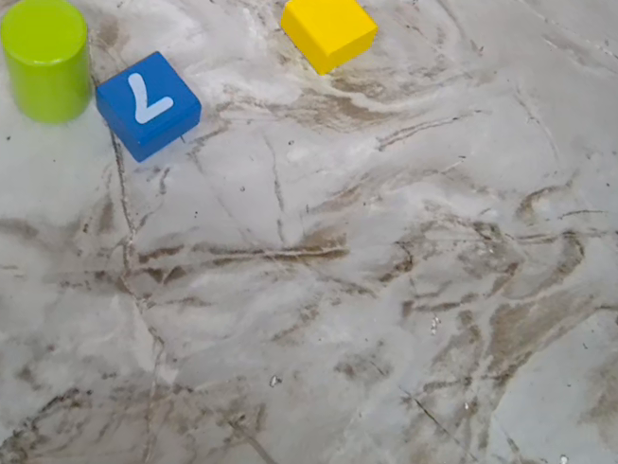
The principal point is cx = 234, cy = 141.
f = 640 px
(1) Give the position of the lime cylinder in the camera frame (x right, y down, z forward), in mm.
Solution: [-65, -49, 226]
